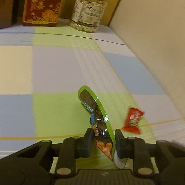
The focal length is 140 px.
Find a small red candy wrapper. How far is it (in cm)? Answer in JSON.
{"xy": [132, 120], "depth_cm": 20.8}
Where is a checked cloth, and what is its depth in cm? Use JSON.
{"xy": [16, 72], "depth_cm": 19.8}
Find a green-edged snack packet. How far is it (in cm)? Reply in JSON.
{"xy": [98, 121], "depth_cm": 15.0}
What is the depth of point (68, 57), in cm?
27.7
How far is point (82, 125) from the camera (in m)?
0.183
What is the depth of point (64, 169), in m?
0.062
